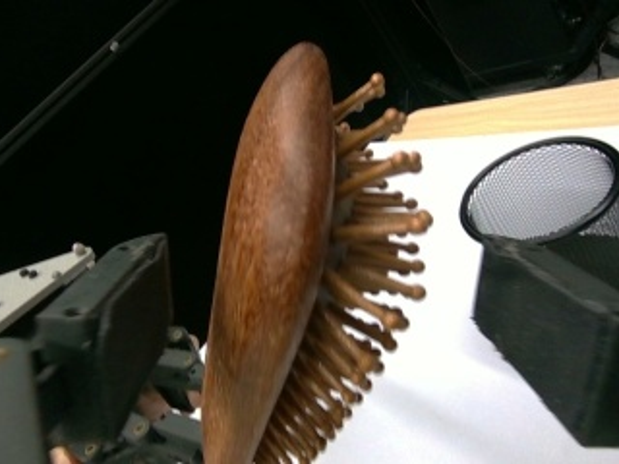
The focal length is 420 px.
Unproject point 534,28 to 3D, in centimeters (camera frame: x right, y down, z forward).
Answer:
(74.9, -68.2, 143.6)

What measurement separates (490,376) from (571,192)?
13.5cm

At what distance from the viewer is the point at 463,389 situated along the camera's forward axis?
12.01 inches

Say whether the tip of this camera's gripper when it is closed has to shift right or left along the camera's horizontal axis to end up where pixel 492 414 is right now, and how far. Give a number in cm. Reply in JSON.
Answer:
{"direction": "right", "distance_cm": 11.7}

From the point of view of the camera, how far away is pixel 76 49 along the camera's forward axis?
3.289 ft

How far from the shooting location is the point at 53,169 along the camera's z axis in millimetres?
1029

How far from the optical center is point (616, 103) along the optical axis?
0.425 meters

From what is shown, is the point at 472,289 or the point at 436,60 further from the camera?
the point at 436,60

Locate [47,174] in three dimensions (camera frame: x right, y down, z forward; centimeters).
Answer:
(-66.5, -14.5, 102.4)

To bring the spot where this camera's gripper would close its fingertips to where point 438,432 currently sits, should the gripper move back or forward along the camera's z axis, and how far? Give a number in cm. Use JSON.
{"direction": "forward", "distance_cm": 18.3}

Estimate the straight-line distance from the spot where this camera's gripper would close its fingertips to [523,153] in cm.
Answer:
22.9

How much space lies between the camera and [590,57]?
1496mm

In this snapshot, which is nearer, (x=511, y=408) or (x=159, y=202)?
(x=511, y=408)

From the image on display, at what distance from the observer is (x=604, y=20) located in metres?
1.499

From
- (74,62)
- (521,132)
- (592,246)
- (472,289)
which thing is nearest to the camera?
(592,246)

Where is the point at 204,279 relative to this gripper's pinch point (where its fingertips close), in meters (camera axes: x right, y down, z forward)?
(-0.350, 0.149, 1.252)

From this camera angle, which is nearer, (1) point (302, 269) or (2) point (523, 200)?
(1) point (302, 269)

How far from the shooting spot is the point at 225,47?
4.070 feet

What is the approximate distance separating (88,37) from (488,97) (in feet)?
4.549

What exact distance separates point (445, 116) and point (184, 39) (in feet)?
2.844

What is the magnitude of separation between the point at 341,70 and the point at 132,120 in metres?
0.760

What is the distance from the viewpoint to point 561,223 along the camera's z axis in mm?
276

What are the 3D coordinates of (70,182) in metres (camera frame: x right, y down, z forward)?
(-0.626, -0.129, 1.062)

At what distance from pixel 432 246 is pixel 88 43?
1.021 m

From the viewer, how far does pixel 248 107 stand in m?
1.338

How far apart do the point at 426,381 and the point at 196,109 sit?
1105 mm

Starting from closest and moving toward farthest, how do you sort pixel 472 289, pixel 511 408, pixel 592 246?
pixel 592 246 < pixel 511 408 < pixel 472 289
